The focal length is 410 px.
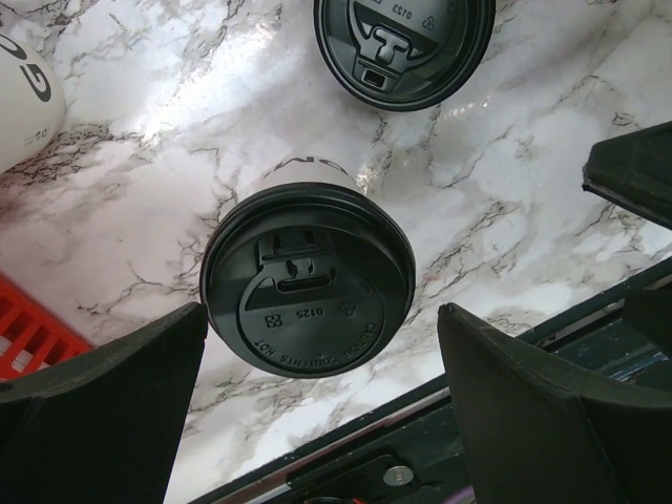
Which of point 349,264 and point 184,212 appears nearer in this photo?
point 349,264

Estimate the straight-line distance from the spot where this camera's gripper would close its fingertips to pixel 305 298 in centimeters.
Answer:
1.4

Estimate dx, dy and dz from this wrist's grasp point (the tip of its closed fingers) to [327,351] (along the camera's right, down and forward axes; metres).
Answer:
(0.001, 0.022, 0.027)

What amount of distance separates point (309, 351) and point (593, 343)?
0.288 metres

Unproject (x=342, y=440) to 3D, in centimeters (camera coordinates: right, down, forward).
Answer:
(0.4, 17.2, 38.3)

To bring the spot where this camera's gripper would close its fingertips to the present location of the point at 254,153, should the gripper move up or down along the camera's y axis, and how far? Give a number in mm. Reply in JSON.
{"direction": "up", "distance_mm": 82}

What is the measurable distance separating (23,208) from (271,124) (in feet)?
0.551

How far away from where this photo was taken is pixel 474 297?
0.314 meters

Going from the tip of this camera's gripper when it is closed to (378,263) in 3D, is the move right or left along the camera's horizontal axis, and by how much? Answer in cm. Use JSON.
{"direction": "right", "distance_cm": 2.1}

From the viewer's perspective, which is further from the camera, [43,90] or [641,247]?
[641,247]

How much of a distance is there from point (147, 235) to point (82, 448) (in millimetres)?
218

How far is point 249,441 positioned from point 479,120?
0.328 m

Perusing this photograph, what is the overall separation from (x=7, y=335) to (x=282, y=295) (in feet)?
0.691

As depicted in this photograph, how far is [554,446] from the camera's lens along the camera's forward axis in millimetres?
69

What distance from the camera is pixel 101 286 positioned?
289mm

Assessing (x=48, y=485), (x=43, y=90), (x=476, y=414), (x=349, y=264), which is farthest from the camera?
(x=43, y=90)

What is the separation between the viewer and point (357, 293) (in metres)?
0.161

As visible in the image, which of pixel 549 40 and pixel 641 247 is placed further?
pixel 641 247

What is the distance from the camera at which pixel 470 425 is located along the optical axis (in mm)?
113

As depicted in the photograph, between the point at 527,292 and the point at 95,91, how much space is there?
320 millimetres

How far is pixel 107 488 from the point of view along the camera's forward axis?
0.085m

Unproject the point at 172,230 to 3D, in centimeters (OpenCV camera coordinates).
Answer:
(-11.0, -1.8, 27.3)

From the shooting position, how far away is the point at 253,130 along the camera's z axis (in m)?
0.246

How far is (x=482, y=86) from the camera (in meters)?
0.242

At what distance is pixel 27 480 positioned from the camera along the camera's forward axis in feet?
0.216

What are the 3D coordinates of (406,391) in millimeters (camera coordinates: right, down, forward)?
(59, 117, 357)

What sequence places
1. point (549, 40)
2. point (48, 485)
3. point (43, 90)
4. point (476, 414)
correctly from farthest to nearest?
point (549, 40), point (43, 90), point (476, 414), point (48, 485)
